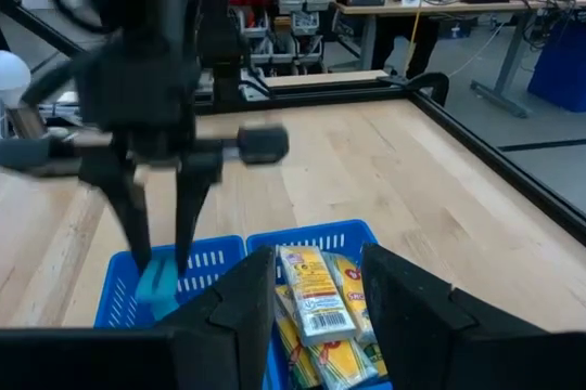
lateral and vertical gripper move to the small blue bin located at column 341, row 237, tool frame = right 4.5 cm, down 9.8 cm
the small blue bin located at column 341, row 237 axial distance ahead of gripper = 20.3 cm
